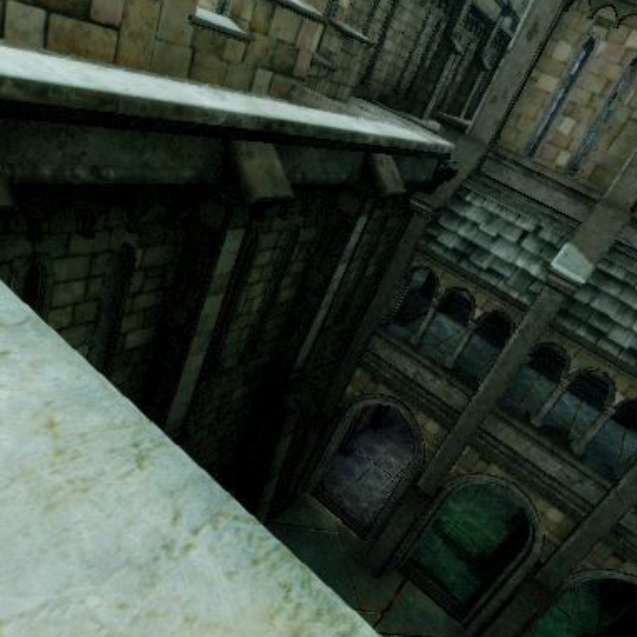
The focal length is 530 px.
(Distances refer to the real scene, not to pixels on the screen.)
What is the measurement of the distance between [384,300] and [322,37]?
6420mm

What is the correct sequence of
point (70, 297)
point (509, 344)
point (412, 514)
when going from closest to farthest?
point (70, 297) < point (509, 344) < point (412, 514)

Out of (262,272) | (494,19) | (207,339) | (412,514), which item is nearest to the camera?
(207,339)

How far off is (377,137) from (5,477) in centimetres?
773

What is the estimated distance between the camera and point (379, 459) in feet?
61.0

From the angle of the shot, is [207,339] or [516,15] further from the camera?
[516,15]

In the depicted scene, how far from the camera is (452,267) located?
1169 cm

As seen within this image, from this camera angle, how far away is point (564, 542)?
11.4 metres

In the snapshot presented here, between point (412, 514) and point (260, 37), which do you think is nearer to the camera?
point (260, 37)

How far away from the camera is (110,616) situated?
3.13ft

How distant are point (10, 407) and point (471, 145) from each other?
39.5 ft

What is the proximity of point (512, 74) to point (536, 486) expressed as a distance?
28.8 feet

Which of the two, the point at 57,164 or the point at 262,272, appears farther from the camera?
the point at 262,272

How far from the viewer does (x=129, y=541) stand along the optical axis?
1.09m

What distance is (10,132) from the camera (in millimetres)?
3933

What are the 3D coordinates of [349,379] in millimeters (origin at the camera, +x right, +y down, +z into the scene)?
(780, 1569, 13595)

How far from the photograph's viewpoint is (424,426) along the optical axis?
13006mm

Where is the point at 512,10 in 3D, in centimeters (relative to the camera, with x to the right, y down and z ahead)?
(729, -1154, 2027)

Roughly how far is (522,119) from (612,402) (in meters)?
6.22

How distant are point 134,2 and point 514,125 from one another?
312 inches

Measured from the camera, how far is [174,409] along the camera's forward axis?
7528mm

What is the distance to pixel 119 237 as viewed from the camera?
5.61 metres

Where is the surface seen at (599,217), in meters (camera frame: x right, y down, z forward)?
(5.58, -1.99, 10.68)
